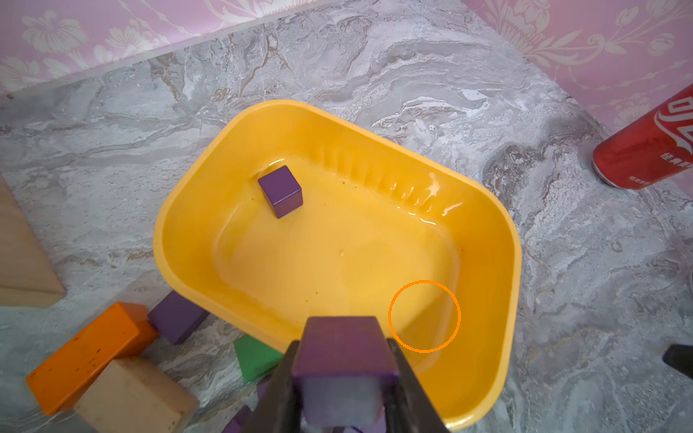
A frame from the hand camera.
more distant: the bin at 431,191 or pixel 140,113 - pixel 140,113
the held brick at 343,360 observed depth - 2.9 inches
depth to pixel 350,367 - 2.7 inches
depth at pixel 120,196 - 9.1 inches
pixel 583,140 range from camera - 12.7 inches
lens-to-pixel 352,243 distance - 9.2 inches
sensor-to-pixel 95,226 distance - 8.6 inches
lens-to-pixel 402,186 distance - 9.2 inches
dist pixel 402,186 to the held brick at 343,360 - 7.2 inches
